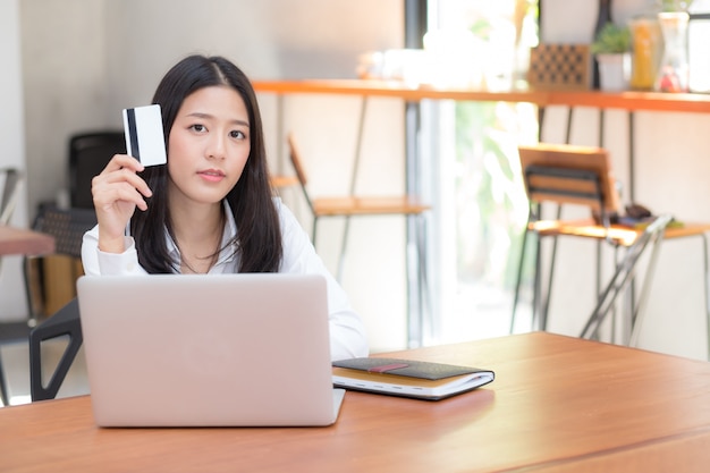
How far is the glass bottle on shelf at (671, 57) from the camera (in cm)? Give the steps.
Edges: (674, 12), (673, 92)
Real size ≈ 27.8 cm
Size in the image = √((674 − 673)² + (92 − 12)²) = 80 px
Focal length ≈ 1760 px
Distance from the camera = focal length × real size / size in the image = 1760 × 27.8 / 80 = 611.6 cm
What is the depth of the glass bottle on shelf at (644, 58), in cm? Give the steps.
Edges: (646, 17), (647, 89)
Real size ≈ 25.5 cm
Size in the image = √((647 − 646)² + (89 − 17)²) = 72 px
Distance from the camera = focal length × real size / size in the image = 1760 × 25.5 / 72 = 623.3 cm
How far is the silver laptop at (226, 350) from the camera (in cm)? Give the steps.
Edges: (85, 354), (331, 354)
Real size ≈ 32.6 cm
Size in the image = 331 − 85 = 246 px
Distance from the camera = focal length × real size / size in the image = 1760 × 32.6 / 246 = 233.2 cm
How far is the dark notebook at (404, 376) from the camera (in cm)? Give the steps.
Edges: (333, 362), (493, 381)
Real size ≈ 24.4 cm
Size in the image = √((493 − 333)² + (381 − 362)²) = 161 px
Distance from the camera = focal length × real size / size in the image = 1760 × 24.4 / 161 = 266.7 cm
